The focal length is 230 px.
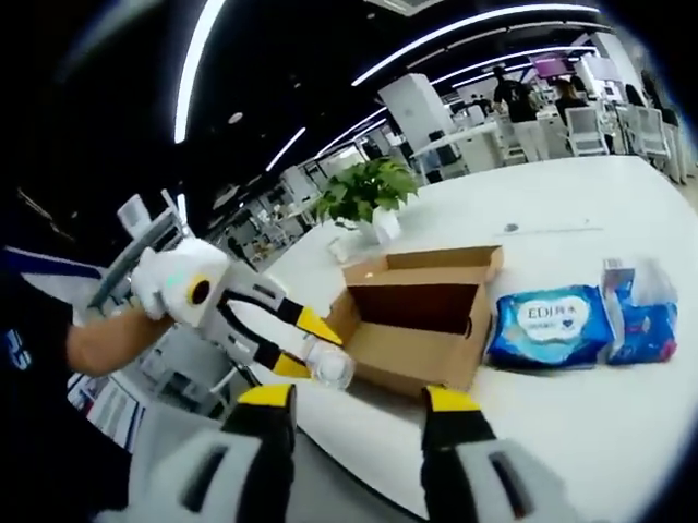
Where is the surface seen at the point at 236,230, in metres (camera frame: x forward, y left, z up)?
(5.612, 3.429, 1.376)

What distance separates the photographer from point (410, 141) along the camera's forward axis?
4.870 metres

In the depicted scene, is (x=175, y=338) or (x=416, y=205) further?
(x=175, y=338)

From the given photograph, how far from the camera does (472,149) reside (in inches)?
96.71

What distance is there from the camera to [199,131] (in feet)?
7.156

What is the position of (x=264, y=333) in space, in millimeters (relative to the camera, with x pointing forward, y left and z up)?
(762, 343, -195)

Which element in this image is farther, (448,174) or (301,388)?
(448,174)

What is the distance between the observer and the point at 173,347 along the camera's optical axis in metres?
1.033

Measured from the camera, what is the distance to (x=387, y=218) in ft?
2.627

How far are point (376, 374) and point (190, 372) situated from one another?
1.196 m

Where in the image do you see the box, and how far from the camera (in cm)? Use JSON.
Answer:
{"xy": [420, 316], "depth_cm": 40.3}

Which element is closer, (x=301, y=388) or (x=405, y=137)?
(x=301, y=388)

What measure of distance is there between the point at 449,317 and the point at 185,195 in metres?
5.270

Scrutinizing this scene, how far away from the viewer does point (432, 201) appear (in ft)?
3.048

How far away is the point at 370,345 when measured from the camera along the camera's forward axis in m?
0.439

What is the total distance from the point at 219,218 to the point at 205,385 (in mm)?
5849

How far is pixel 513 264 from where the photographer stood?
39.0 cm

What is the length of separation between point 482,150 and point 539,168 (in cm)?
233.9
